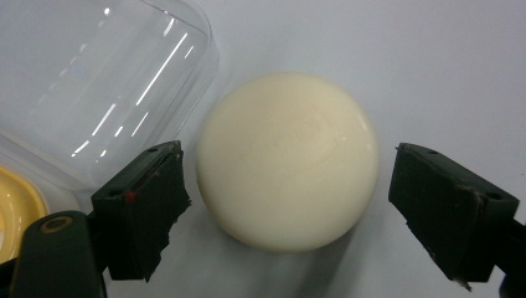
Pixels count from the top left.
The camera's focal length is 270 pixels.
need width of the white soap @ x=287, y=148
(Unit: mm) 60 mm
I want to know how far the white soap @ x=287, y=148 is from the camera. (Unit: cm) 9.0 cm
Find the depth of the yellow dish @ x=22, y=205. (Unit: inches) 3.4 in
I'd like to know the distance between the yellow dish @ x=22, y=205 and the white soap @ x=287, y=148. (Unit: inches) 3.4 in
